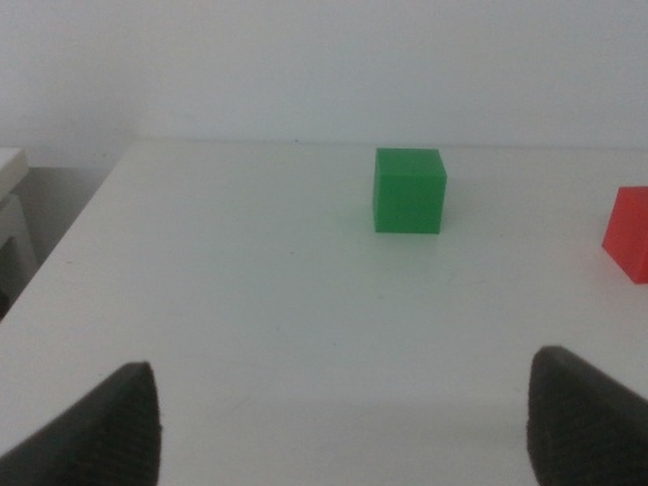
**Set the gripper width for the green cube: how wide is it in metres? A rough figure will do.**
0.05

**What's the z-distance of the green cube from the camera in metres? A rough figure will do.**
0.47

